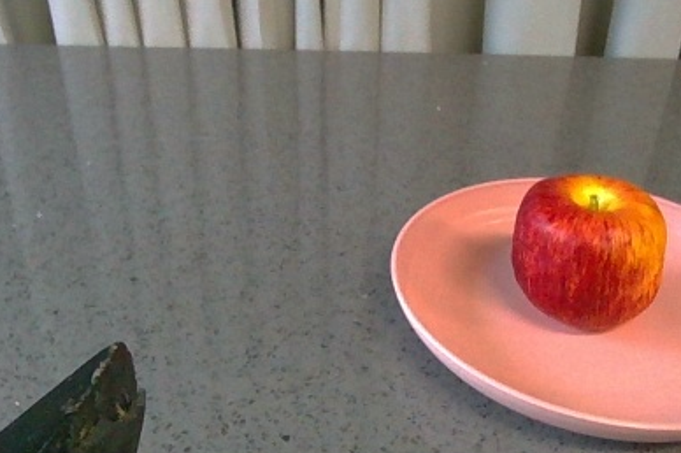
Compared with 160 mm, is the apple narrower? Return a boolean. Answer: true
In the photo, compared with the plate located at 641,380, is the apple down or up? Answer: up
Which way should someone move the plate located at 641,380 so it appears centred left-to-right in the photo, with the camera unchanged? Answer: left
